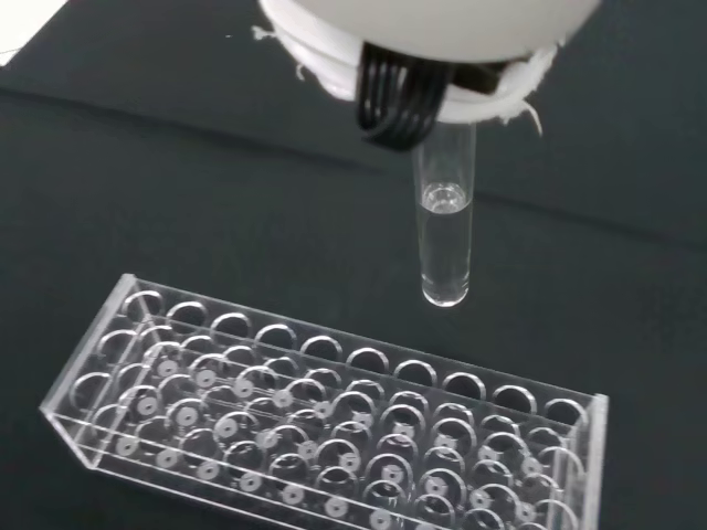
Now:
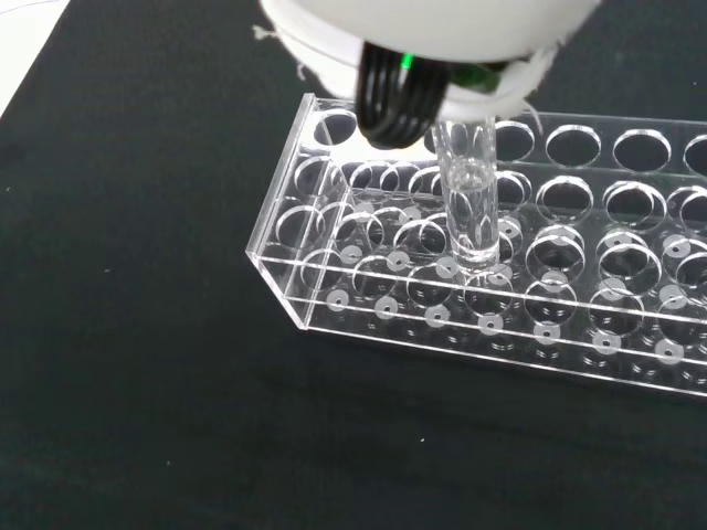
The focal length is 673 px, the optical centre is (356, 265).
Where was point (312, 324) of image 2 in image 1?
[99, 466]
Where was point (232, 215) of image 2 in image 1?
[49, 355]
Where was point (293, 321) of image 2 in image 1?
[81, 462]
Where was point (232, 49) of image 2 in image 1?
[83, 200]
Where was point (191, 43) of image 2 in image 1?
[46, 188]
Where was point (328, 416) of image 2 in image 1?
out of view
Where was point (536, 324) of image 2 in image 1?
[289, 486]
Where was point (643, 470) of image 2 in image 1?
out of view
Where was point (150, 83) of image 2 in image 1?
[0, 218]
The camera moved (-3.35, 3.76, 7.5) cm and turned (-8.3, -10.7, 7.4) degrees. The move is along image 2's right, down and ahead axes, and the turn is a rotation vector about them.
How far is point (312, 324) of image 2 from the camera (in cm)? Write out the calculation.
Same point in image 1: (99, 466)
Lens distortion: small
Without the rotation = (99, 466) rotated by (8.3, 10.7, -7.4) degrees = (260, 378)
Parallax in y = 378 − 324 = 54 px
Pixels from centre = 378 − 265 = 113 px
Depth = (focal length × move down − pixels from centre × move ahead) / parallax = (673 × 3.76 − 113 × 7.5) / 54 = (2530.48 − 847.5) / 54 = 1682.98 / 54 = 31.2 cm
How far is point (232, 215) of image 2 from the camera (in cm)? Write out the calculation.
Same point in image 1: (49, 355)
Lens distortion: small
Without the rotation = (49, 355) rotated by (8.3, 10.7, -7.4) degrees = (200, 283)
Parallax in y = 283 − 215 = 68 px
Pixels from centre = 283 − 265 = 18 px
Depth = (focal length × move down − pixels from centre × move ahead) / parallax = (673 × 3.76 − 18 × 7.5) / 68 = (2530.48 − 135) / 68 = 2395.48 / 68 = 35.2 cm
